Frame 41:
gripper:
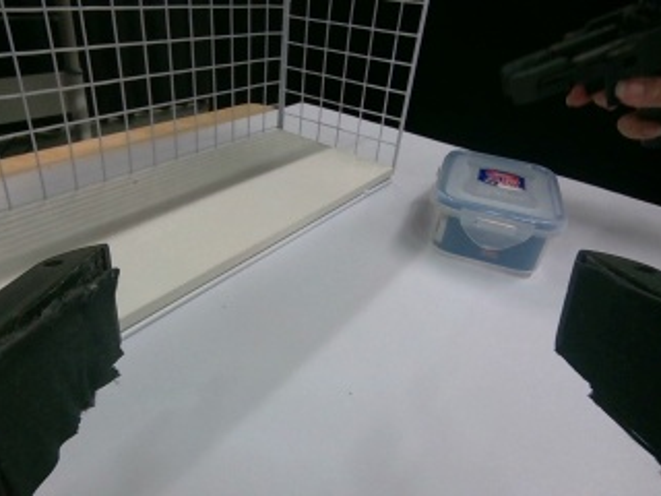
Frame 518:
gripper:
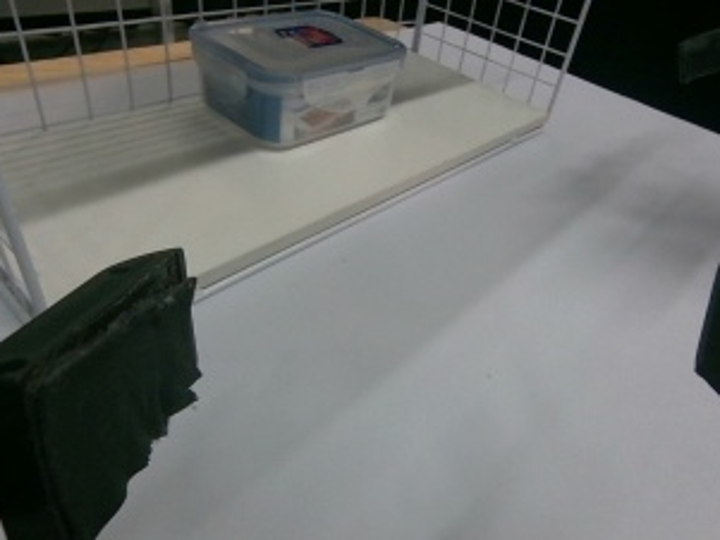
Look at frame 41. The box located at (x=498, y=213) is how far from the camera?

~31.8 centimeters

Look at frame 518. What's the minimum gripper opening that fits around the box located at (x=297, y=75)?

~13.2 centimeters

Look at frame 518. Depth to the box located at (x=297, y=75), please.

~29.0 centimeters

